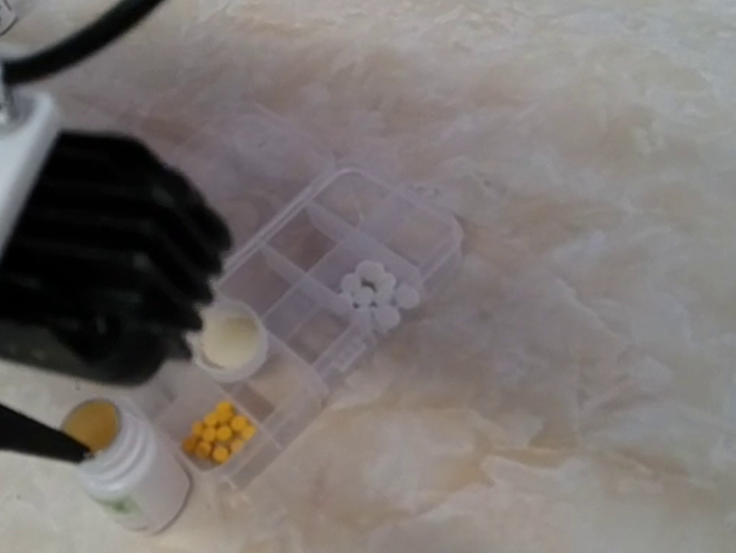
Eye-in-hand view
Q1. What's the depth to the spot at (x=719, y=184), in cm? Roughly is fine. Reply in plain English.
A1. The spot at (x=719, y=184) sits about 27 centimeters away.

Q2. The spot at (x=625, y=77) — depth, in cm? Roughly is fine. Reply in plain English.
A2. It's 32 centimeters away.

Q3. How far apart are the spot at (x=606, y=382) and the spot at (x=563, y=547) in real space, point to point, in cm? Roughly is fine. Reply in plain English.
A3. Close to 6 centimeters.

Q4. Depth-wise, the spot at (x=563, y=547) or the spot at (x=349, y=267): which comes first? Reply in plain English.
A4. The spot at (x=563, y=547) is nearer.

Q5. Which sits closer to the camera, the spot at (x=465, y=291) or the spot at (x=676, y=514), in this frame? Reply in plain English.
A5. It's the spot at (x=676, y=514).

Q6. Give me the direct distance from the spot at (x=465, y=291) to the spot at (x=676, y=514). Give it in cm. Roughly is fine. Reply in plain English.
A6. My estimate is 11 centimeters.

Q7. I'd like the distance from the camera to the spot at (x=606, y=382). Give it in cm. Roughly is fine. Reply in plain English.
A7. It's roughly 24 centimeters from the lens.

